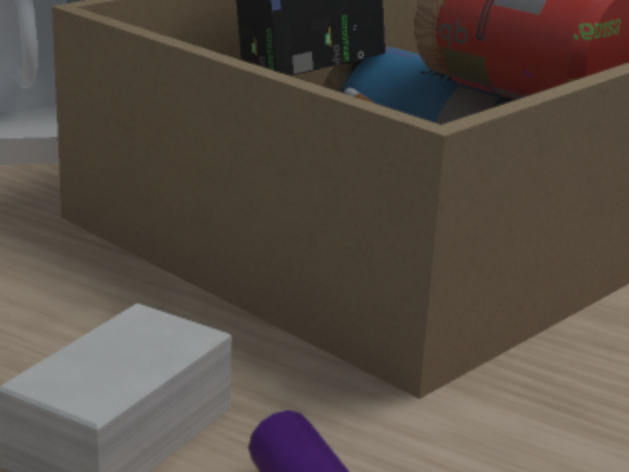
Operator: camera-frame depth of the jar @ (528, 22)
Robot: 61.7 cm
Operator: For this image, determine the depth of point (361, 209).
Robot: 53.1 cm
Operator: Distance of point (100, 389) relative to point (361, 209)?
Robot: 14.0 cm
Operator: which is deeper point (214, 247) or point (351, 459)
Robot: Point (214, 247)
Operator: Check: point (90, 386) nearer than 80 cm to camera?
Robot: Yes
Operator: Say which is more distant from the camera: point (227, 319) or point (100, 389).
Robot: Point (227, 319)
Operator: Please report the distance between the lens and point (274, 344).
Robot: 57.5 cm
